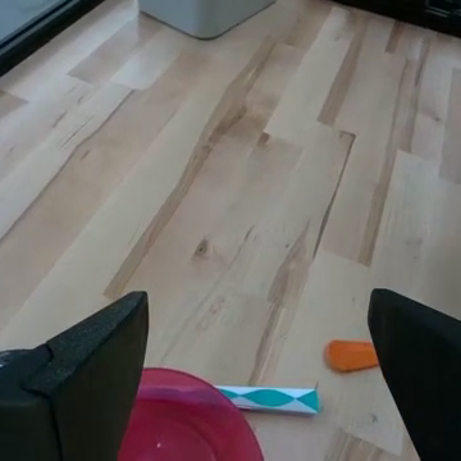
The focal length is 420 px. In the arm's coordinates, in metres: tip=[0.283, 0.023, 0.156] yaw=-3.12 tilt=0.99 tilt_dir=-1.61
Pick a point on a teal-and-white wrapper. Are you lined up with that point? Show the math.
Teal-and-white wrapper: at (265, 398)
Where the gripper would land if lowered vertically: (215, 430)
Gap right in the picture ≈ 0.030 m
Gap up in the picture ≈ 0.020 m
Picture right, in the arm's axes = (cos(yaw), sin(yaw)) = (cos(-3.12), sin(-3.12)) = (-1.000, -0.022)
Picture up, in the arm's axes = (-sin(yaw), cos(yaw)) = (0.022, -1.000)
Move = gap right · picture right + gap up · picture up = 0.030 · (-1.000, -0.022) + 0.020 · (0.022, -1.000) = (-0.030, -0.021) m
Goal = tip + move = (0.283, 0.023) + (-0.030, -0.021) = (0.253, 0.002) m
Length of the move = √((-0.030)² + (-0.021)²) = 0.037 m
Lined up (within 0.02 m)? 0.037 ≥ 0.02, so no
